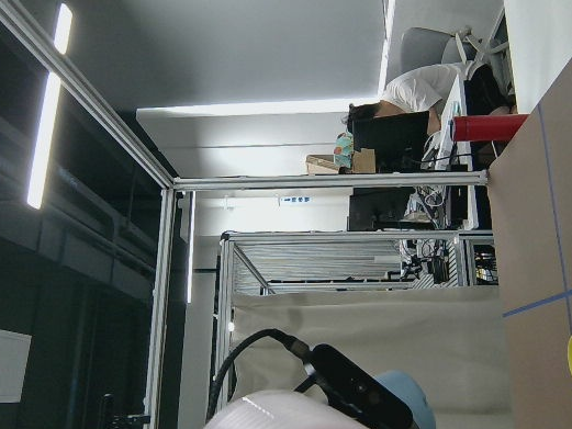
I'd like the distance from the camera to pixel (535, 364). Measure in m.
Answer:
1.085 m
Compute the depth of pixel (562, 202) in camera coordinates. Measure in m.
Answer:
0.942 m
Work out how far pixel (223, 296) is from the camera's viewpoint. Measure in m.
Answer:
2.036 m
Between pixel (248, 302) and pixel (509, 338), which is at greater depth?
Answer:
pixel (248, 302)
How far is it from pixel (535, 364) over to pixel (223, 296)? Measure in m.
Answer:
1.239 m
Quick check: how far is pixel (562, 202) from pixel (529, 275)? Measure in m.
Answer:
0.233 m
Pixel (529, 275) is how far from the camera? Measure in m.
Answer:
1.110 m
